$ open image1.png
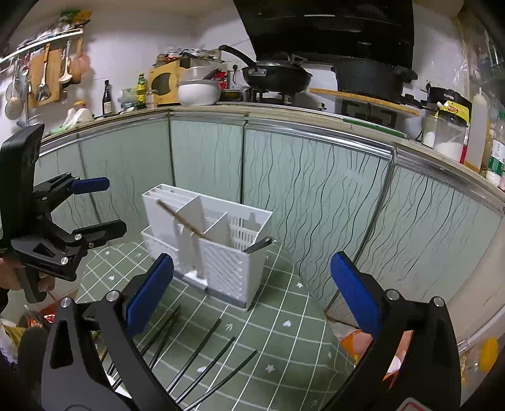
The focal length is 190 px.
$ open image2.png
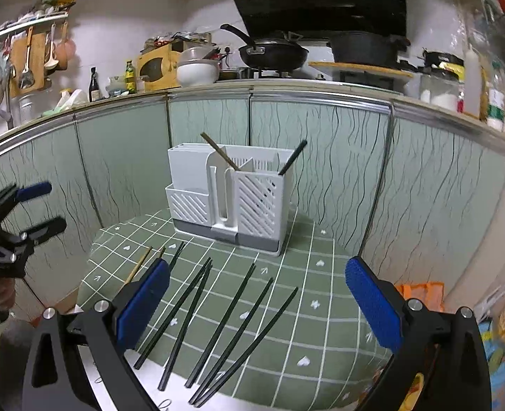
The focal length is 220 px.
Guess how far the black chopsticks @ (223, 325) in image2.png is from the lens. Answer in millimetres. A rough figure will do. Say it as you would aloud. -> Two hundred seventy-six millimetres.
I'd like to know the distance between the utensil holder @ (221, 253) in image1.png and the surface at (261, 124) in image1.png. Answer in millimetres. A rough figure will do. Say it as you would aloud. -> Four hundred twenty-nine millimetres.
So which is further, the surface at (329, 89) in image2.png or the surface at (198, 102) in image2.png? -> The surface at (198, 102) in image2.png.
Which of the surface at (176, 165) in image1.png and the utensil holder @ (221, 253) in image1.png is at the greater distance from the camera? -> The surface at (176, 165) in image1.png.
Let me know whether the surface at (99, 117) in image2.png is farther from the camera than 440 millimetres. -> Yes.
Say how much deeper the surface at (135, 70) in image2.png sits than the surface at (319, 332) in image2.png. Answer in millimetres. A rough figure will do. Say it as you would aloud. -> Eight hundred thirty-one millimetres.
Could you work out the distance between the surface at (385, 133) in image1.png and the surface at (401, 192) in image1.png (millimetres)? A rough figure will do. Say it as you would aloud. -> One hundred forty-eight millimetres.
